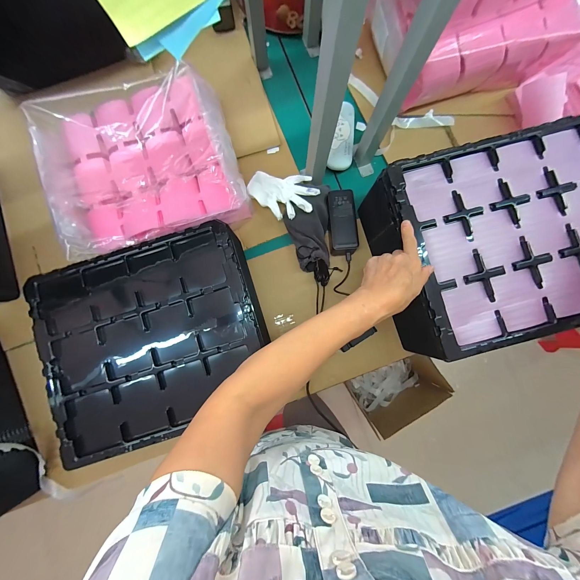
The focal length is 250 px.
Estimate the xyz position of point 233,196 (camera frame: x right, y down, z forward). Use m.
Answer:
(-0.101, -0.166, 0.450)

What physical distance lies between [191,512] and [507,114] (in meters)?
0.878

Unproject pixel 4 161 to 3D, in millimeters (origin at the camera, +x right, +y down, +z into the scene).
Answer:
(-669, -300, 593)

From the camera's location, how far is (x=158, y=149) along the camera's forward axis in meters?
0.508

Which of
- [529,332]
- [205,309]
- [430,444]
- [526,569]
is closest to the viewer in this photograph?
[526,569]

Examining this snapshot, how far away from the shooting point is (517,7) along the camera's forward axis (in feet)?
1.473

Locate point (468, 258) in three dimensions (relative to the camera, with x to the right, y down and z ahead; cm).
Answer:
(29.5, -5.1, 41.7)

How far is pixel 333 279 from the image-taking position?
55.1 cm

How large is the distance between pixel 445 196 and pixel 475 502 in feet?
4.554

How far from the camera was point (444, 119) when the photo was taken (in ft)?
1.873

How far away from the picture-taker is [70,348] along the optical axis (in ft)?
1.507

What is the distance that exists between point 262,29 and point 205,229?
445 millimetres

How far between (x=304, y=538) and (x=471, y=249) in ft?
1.471

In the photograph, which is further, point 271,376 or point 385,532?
point 271,376

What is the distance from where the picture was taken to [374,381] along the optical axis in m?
0.954

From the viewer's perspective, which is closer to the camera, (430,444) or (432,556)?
(432,556)

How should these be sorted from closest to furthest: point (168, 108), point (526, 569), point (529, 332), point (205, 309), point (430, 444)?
1. point (526, 569)
2. point (529, 332)
3. point (168, 108)
4. point (205, 309)
5. point (430, 444)

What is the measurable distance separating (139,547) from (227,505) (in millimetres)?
62

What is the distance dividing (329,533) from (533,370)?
1549 mm

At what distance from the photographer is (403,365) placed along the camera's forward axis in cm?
91.7

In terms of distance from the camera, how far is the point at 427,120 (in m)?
0.577

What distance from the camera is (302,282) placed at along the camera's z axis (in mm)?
549

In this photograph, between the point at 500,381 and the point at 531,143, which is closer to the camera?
the point at 531,143
